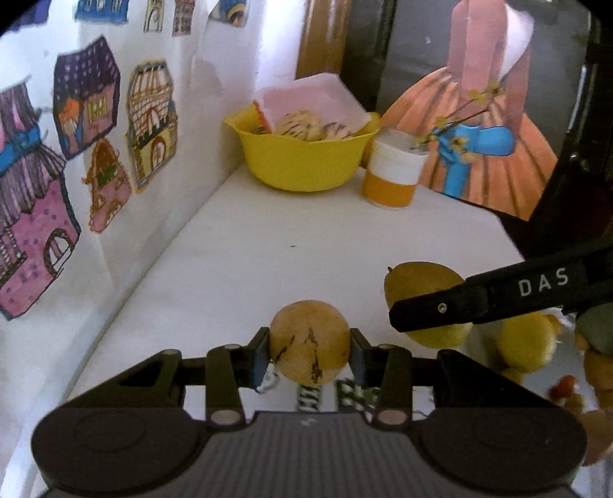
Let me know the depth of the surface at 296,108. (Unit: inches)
Roughly 12.6 inches.
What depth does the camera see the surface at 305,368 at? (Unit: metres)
Roughly 0.131 metres.
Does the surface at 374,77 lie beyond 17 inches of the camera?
Yes.
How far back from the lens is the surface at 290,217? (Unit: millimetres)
Roughly 339 millimetres.
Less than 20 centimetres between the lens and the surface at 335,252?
No.
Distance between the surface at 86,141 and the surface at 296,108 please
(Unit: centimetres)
Roughly 26.7 centimetres.
